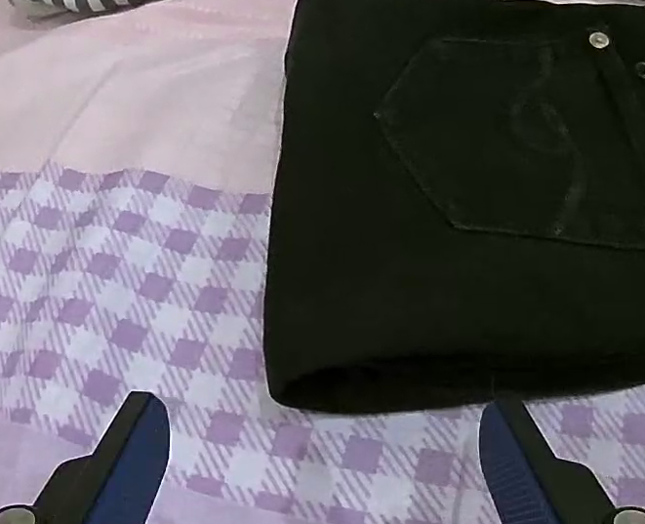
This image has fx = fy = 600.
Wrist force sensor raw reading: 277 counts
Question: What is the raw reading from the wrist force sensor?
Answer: The wrist force sensor reads 277 counts.

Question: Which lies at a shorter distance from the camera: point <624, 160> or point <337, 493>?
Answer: point <337, 493>

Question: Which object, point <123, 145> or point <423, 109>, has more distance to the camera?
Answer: point <123, 145>

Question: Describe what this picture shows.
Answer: A folded black garment with a stitched pocket lies on a pink and purple checked fabric, with two gripper fingers at the bottom of the view.

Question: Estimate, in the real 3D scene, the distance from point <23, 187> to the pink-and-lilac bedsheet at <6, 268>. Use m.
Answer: 0.053

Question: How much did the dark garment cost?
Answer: I can't tell its price from the photo.

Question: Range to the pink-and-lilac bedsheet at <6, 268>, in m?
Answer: 0.256

